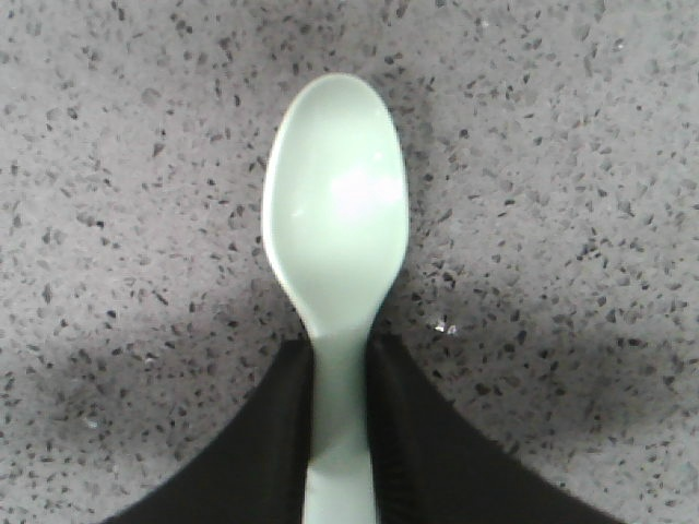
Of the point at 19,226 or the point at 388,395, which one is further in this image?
the point at 19,226

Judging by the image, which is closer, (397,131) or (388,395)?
(388,395)

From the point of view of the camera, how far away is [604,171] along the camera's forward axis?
13.0 centimetres

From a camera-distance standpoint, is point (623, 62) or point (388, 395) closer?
point (388, 395)

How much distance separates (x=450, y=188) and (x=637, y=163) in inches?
1.77

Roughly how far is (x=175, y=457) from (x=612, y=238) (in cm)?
11.6

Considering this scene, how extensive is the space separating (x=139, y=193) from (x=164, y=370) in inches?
1.66

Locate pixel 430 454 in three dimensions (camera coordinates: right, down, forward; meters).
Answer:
(0.013, 0.030, 0.074)

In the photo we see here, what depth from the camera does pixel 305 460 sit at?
0.101 m

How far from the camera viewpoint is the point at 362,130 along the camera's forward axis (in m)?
0.123

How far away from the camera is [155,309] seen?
0.128 meters

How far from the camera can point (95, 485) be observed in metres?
0.129

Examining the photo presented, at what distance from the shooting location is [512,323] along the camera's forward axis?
13.0 cm

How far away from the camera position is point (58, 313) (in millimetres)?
128

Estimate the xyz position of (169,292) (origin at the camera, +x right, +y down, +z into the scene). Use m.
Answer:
(-0.040, 0.013, 0.128)

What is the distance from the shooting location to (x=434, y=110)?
129mm

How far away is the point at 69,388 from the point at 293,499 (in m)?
0.077

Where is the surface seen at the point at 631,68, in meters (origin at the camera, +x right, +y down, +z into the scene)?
(0.070, -0.041, 0.130)

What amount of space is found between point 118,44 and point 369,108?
0.061 meters

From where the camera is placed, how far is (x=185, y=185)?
0.127 metres

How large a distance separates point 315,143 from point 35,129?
0.217 feet
